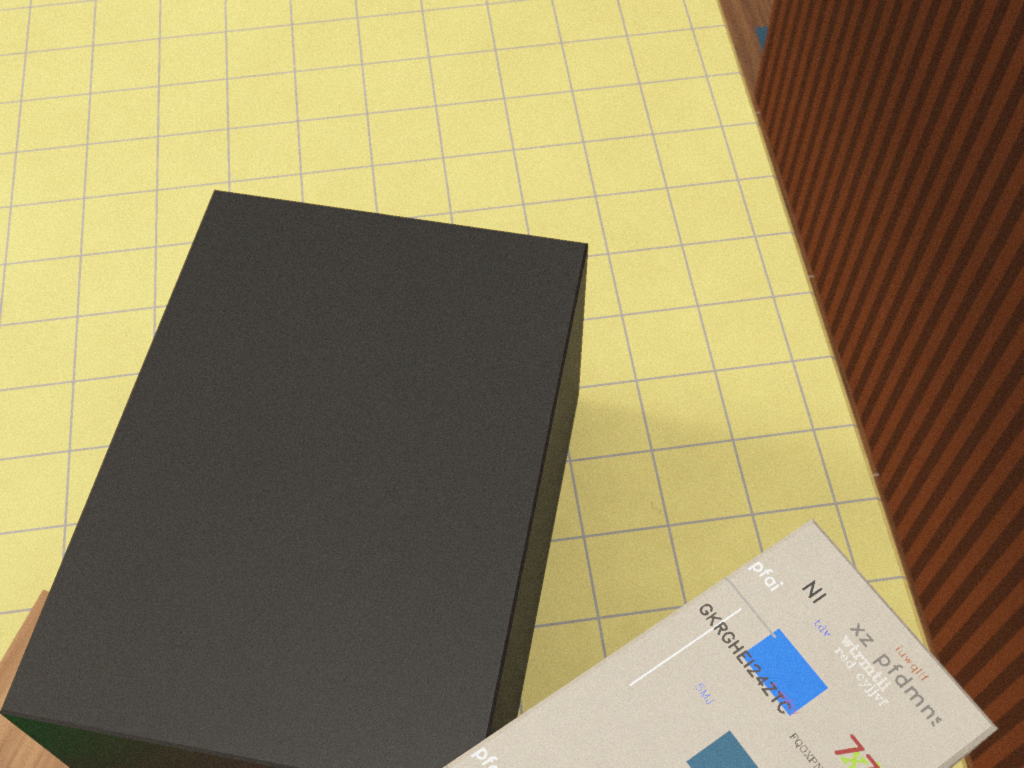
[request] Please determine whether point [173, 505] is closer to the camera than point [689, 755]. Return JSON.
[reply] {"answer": false}
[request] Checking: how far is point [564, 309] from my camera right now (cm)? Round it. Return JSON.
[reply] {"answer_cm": 34}
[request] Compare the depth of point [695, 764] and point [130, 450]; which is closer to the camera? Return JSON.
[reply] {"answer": "point [695, 764]"}
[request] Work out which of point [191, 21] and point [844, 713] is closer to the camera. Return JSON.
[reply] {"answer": "point [844, 713]"}
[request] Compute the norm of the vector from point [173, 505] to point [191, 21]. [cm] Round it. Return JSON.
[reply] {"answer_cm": 29}
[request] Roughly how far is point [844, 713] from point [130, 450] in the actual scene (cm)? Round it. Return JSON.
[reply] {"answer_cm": 20}
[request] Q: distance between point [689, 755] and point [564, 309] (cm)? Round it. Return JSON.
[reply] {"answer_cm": 18}
